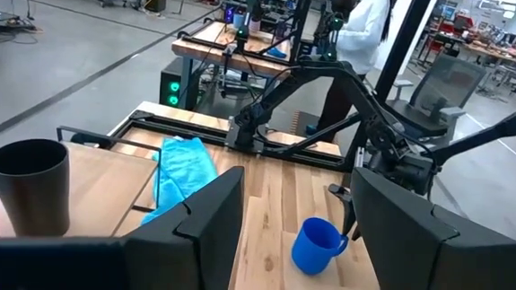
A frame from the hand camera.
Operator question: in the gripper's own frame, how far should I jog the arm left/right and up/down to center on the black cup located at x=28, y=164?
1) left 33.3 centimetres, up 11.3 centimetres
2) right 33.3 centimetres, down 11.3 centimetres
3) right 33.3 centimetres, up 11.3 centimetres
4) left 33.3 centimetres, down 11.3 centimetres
4
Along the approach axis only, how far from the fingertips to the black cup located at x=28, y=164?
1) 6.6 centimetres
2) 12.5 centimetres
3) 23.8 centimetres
3
